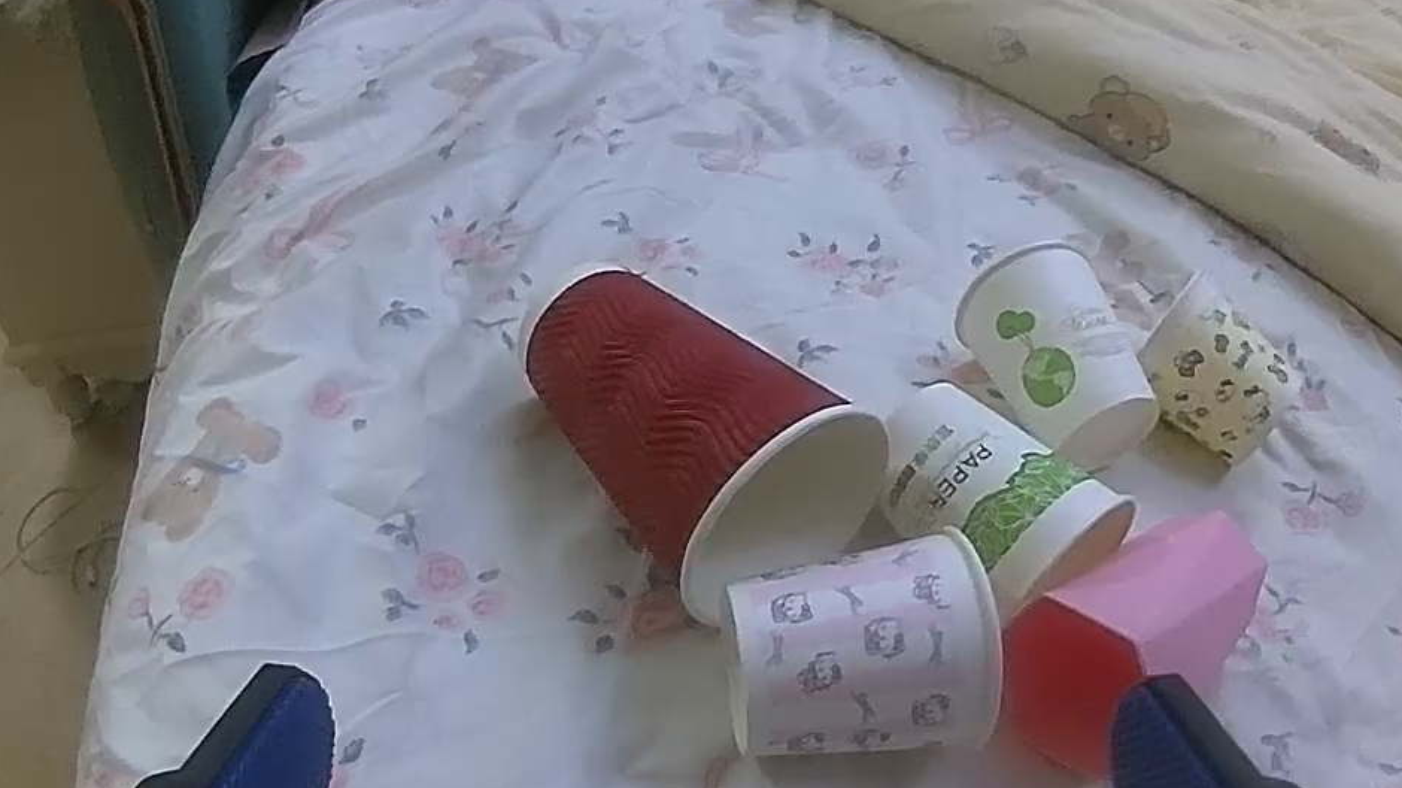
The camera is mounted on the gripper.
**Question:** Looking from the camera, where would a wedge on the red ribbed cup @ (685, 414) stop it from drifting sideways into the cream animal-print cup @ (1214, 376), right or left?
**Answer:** right

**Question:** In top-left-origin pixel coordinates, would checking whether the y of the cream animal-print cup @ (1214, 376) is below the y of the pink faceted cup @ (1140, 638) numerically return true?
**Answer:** yes

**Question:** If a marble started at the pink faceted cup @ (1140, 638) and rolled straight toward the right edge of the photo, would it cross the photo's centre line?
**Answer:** no

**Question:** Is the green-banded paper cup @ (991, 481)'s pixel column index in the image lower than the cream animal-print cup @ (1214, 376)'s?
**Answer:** yes

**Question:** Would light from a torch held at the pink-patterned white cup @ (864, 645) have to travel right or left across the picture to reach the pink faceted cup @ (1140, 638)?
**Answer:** right

